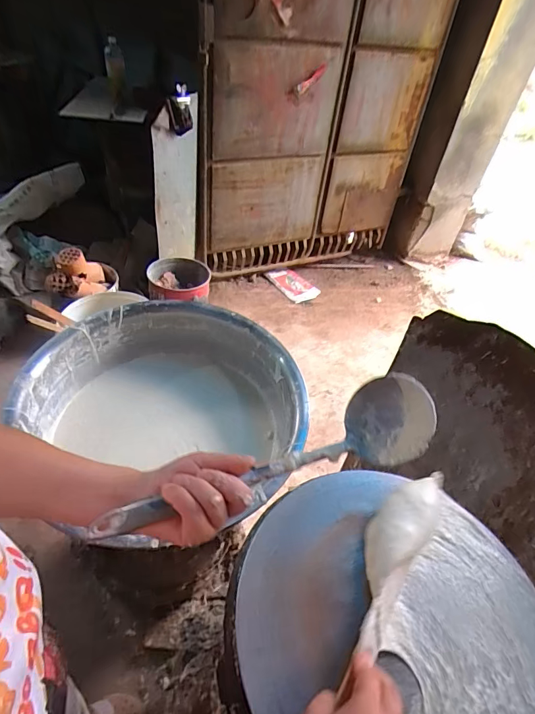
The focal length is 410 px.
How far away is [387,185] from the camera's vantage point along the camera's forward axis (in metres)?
2.469

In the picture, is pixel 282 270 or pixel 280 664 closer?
pixel 280 664

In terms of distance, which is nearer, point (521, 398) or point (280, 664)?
point (280, 664)

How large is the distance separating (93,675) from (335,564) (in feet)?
3.326

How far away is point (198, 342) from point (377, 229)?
206.7 centimetres

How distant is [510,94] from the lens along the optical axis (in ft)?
7.186

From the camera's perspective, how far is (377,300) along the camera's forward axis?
2.561 meters

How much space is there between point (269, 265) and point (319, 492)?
2.172m

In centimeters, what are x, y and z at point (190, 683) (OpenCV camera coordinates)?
(-15.9, 66.8, 84.2)

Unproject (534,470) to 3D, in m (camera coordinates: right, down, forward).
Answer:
(0.474, 0.202, 0.730)

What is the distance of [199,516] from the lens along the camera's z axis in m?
0.341

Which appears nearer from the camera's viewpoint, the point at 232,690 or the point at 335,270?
the point at 232,690

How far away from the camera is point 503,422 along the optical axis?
0.776 meters

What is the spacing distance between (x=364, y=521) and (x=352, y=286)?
7.512 feet

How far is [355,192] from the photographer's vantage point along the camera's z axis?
2.409 metres

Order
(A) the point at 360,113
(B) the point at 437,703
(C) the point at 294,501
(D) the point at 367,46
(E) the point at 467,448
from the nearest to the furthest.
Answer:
1. (B) the point at 437,703
2. (C) the point at 294,501
3. (E) the point at 467,448
4. (D) the point at 367,46
5. (A) the point at 360,113

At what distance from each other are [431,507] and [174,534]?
1.182 ft

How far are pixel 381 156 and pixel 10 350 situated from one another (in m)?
2.216

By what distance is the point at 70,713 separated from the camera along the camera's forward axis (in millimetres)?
838

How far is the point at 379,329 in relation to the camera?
235.9cm

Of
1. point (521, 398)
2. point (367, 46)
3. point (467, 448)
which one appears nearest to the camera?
point (521, 398)

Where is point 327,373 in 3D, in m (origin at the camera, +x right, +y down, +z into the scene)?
(0.301, 0.082, 2.074)

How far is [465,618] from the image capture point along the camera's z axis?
47.7cm
